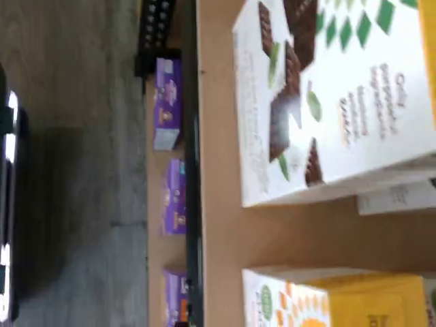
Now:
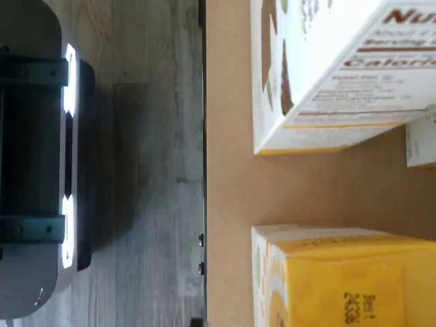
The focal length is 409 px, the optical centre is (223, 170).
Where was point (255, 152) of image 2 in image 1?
[244, 205]
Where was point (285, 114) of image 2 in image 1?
[309, 186]
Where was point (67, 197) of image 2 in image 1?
[5, 246]
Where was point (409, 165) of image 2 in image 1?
[360, 213]
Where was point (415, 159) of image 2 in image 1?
[366, 209]
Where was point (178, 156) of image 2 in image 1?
[113, 200]
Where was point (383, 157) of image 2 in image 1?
[341, 208]
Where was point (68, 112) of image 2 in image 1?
[8, 159]
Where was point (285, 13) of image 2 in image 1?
[318, 120]
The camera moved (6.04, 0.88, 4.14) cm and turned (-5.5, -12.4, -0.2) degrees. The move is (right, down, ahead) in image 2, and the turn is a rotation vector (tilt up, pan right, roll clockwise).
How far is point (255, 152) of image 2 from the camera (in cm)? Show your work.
Match in image 1: (244, 205)
Lens distortion: small
Without the rotation = (244, 205) rotated by (5.5, 12.4, 0.2) degrees = (335, 166)
Shift in x = 335 - 255 = 80 px
Pixels from centre = 335 - 223 = 112 px
Depth = (focal length * move right - pixels from centre * move ahead) / shift = (409 * 6.04 - 112 * 4.14) / 80 = (2470.36 - 463.68) / 80 = 2006.68 / 80 = 25.1 cm
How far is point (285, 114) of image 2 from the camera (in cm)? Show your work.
Match in image 1: (309, 186)
Lens distortion: small
Without the rotation = (309, 186) rotated by (5.5, 12.4, 0.2) degrees = (408, 147)
Shift in x = 408 - 285 = 123 px
Pixels from centre = 408 - 223 = 185 px
Depth = (focal length * move right - pixels from centre * move ahead) / shift = (409 * 6.04 - 185 * 4.14) / 123 = (2470.36 - 765.9) / 123 = 1704.46 / 123 = 13.9 cm
